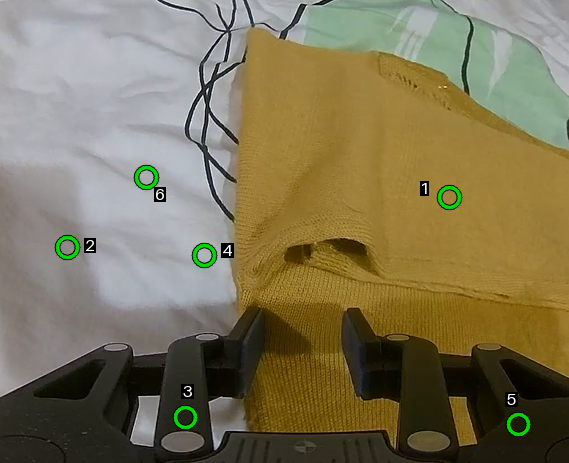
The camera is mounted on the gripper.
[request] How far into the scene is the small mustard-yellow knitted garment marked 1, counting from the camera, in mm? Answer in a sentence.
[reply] The small mustard-yellow knitted garment marked 1 sits about 181 mm away.
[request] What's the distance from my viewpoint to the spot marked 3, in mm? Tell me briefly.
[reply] 69 mm.
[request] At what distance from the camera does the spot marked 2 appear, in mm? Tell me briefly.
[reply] 127 mm, roughly.
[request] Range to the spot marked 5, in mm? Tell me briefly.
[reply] Estimated at 60 mm.
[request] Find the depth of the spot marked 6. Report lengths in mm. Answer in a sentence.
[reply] It's about 152 mm away.
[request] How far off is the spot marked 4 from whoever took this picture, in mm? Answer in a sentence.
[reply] I'd say 142 mm.
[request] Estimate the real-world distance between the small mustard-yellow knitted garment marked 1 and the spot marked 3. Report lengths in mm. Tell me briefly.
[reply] approx 154 mm
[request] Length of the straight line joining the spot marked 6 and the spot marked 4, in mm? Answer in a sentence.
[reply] It's about 39 mm.
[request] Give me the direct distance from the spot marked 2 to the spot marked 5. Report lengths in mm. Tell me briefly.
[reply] Roughly 136 mm.
